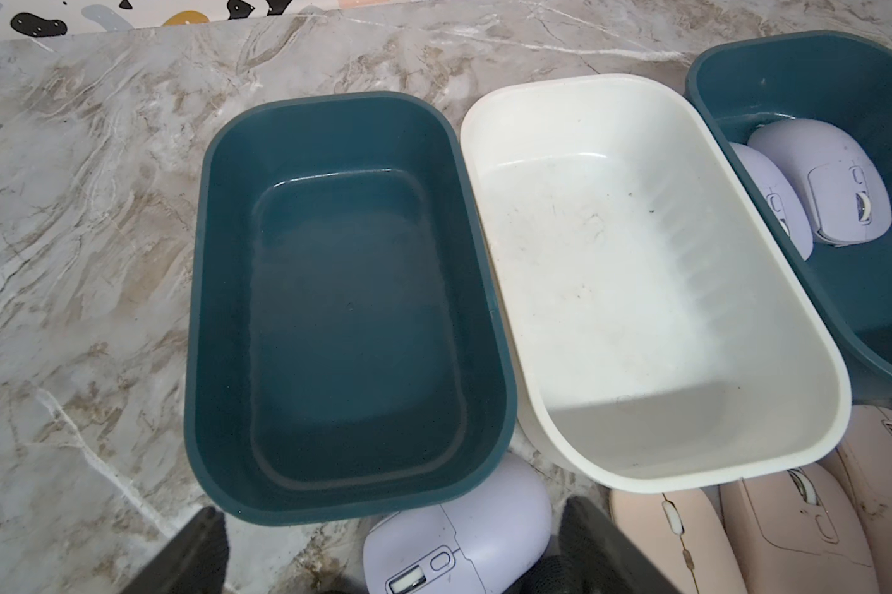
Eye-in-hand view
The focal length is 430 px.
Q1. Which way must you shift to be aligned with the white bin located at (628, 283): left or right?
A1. right

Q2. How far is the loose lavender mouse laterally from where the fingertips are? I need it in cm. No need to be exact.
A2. right by 3 cm

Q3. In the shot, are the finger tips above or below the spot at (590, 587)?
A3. above

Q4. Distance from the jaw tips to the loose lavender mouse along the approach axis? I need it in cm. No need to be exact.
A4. roughly 7 cm

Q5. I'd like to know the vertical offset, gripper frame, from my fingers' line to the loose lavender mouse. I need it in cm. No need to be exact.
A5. down by 12 cm

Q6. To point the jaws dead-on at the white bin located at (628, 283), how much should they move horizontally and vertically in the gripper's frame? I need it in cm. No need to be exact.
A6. right by 17 cm; down by 5 cm

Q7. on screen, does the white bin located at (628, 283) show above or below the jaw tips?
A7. above

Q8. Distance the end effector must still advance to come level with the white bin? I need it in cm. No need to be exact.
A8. roughly 21 cm

